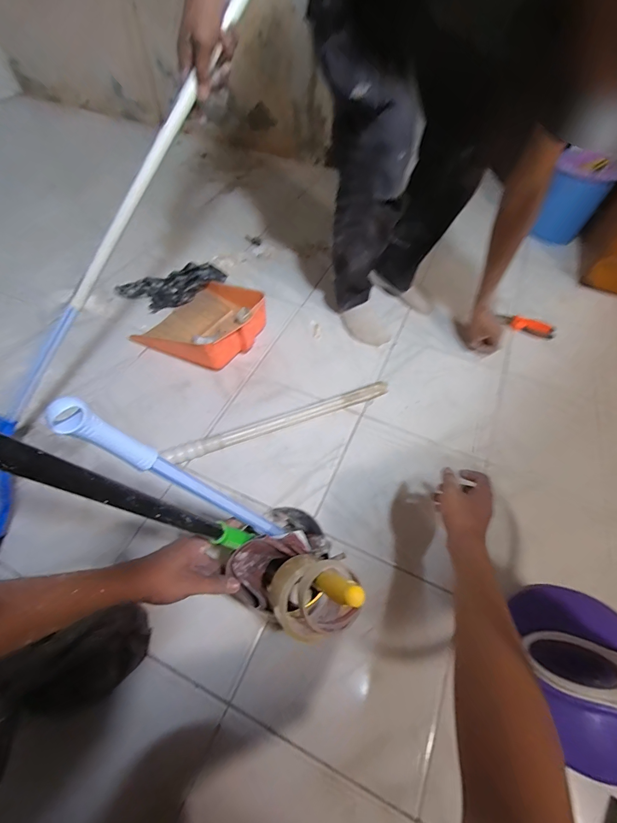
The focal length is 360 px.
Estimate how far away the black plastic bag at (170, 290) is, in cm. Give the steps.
Endpoints: (124, 298), (218, 267)
Actual span ≈ 29.0 cm
Span in pixels = √((218 - 124)² + (298 - 267)²) = 99 px
Distance = focal length × actual span / span in pixels = 360 × 29.0 / 99 = 105.5 cm
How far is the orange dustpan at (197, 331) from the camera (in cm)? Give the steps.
Endpoints: (129, 338), (263, 294)
Actual span ≈ 37.7 cm
Span in pixels = √((263 - 129)² + (338 - 294)²) = 141 px
Distance = focal length × actual span / span in pixels = 360 × 37.7 / 141 = 96.3 cm
